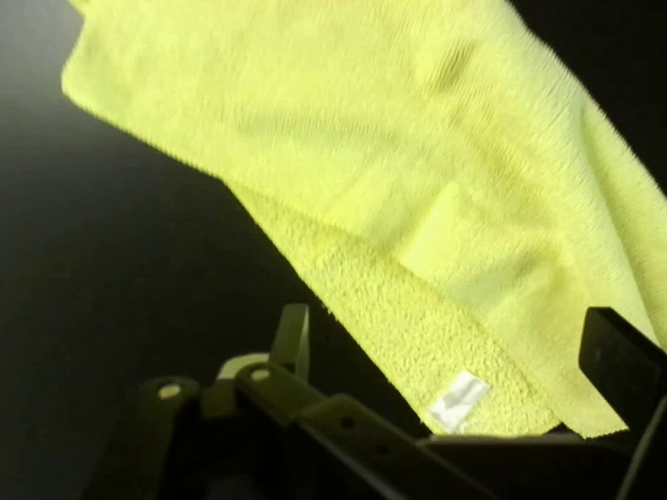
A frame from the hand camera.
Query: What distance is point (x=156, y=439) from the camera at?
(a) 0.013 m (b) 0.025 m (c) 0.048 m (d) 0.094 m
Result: d
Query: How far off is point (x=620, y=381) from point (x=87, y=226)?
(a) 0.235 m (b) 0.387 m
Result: a
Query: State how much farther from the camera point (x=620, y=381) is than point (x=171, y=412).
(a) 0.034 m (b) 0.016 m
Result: a
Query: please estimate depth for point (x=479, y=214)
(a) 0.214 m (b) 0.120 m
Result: a
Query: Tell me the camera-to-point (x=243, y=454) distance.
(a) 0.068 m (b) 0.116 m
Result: b
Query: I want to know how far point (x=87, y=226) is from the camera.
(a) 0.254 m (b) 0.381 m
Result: a
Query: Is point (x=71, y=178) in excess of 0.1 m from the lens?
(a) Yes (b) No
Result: a
